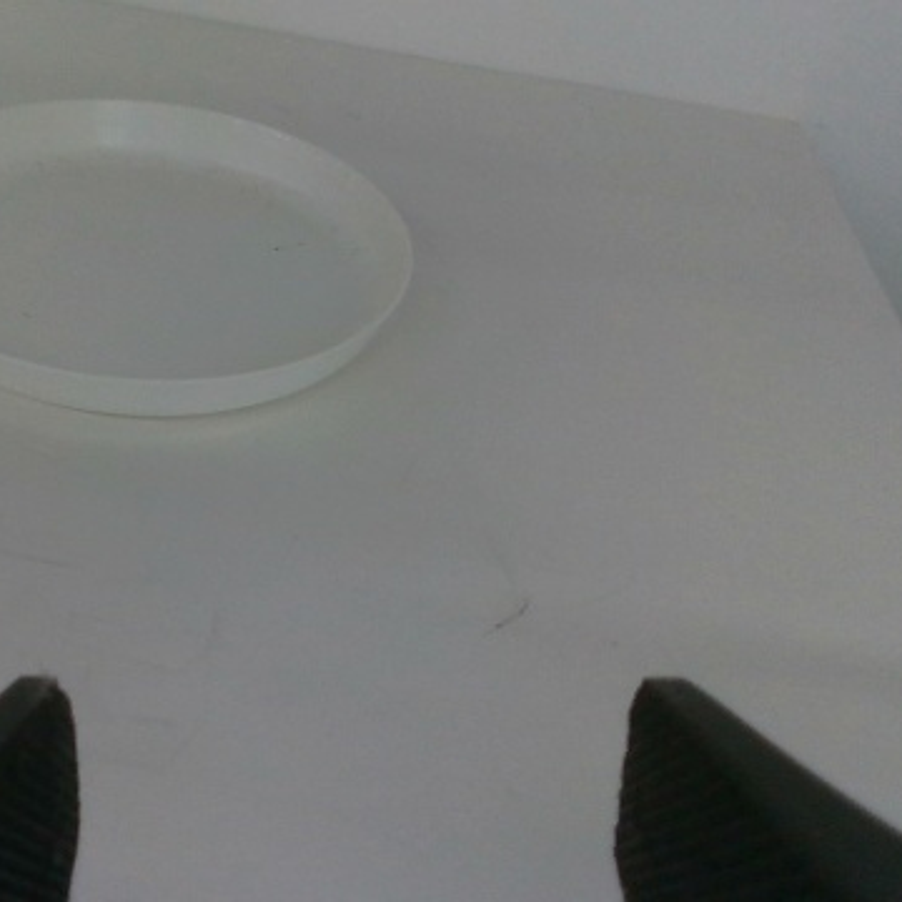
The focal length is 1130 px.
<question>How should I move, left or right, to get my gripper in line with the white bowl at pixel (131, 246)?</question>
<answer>Left.</answer>
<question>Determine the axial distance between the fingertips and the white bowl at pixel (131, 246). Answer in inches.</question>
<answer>Around 12.1 inches.</answer>
